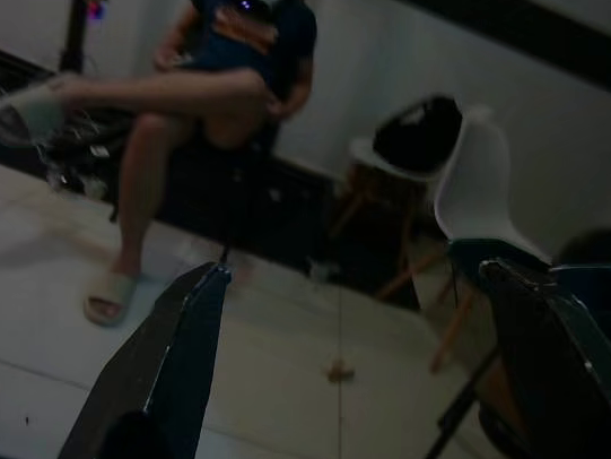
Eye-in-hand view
How far does the camera sit from the spot at pixel x=193, y=276, in inches? 3.9 inches
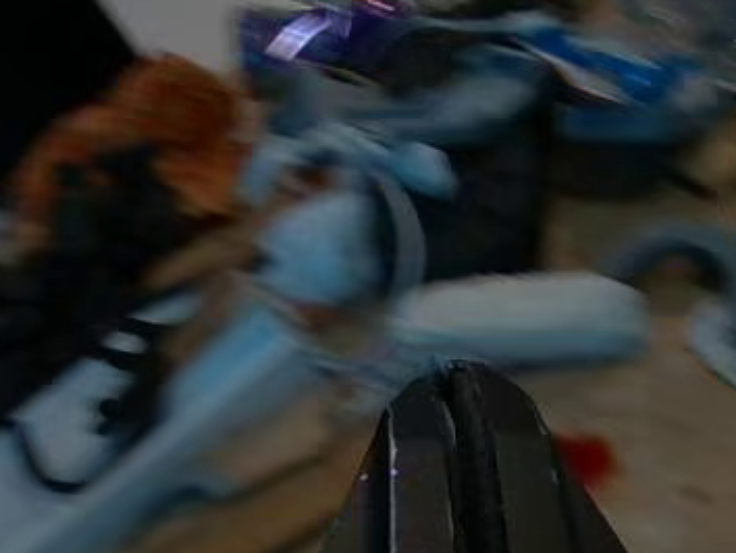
How far does the camera sit from the spot at pixel x=535, y=412, in inches? 3.7 inches
